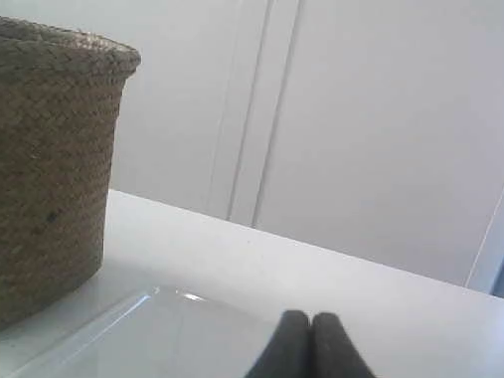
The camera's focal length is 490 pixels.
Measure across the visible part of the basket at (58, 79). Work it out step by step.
True size ≈ 26.0 cm
Opposite edges: (66, 30), (66, 292)
Apparent size = 292 - 30 = 262 px
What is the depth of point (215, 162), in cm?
94.6
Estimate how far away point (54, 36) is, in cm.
48.6
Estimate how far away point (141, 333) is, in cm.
46.9
